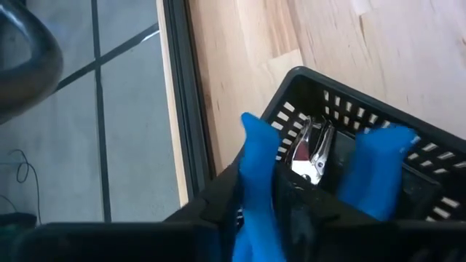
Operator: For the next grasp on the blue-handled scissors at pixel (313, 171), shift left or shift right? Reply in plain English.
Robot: The blue-handled scissors at pixel (313, 171) lie to the gripper's right.
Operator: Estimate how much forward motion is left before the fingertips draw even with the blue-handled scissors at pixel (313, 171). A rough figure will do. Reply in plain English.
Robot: The fingertips would draw level with the blue-handled scissors at pixel (313, 171) after a forward move of 0.05 m.
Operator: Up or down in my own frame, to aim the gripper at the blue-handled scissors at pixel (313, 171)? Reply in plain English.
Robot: To aim directly at the blue-handled scissors at pixel (313, 171), the end effector must shift, in its own frame, down.
